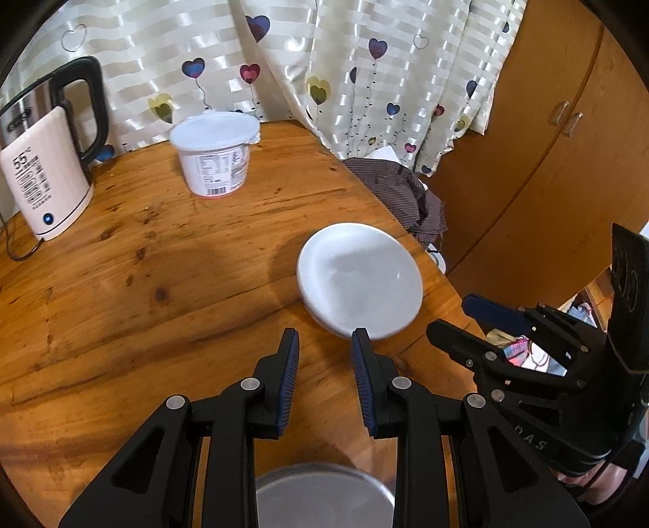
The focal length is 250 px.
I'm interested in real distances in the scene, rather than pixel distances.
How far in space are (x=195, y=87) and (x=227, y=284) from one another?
1.405ft

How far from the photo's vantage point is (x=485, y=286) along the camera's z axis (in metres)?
0.84

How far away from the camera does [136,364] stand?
17.0cm

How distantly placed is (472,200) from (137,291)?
0.97 meters

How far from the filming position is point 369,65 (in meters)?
0.49

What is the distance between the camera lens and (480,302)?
159 mm

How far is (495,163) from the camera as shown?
2.093 ft

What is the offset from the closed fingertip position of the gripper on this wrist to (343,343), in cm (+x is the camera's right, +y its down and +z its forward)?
(2.0, 3.3, 10.0)

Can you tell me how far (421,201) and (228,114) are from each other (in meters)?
0.58

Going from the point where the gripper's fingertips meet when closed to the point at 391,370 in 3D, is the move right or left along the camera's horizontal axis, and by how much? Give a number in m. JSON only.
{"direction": "right", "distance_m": 0.026}

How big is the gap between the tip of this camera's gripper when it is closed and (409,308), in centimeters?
10.2

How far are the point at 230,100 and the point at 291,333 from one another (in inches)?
21.06

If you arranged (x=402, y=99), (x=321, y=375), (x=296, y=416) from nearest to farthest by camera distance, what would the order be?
1. (x=296, y=416)
2. (x=321, y=375)
3. (x=402, y=99)

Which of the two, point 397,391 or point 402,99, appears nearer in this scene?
point 397,391

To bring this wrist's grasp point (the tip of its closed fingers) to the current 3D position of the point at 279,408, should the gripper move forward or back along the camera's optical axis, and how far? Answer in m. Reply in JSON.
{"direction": "back", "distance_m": 0.058}

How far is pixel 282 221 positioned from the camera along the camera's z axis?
30.2 centimetres

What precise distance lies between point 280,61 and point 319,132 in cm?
18.5

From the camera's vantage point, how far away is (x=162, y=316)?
203 millimetres

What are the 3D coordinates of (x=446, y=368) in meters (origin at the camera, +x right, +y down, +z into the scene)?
(0.135, 0.105, 0.234)

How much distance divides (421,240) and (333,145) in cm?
36.8

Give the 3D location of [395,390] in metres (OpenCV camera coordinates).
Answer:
(0.024, 0.039, 0.074)

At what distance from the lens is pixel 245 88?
0.41 m

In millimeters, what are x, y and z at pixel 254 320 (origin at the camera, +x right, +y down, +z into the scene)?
(-63, 45, 224)

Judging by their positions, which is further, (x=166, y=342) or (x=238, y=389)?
(x=166, y=342)

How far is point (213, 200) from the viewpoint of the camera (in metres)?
0.30

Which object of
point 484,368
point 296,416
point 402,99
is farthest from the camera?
point 402,99
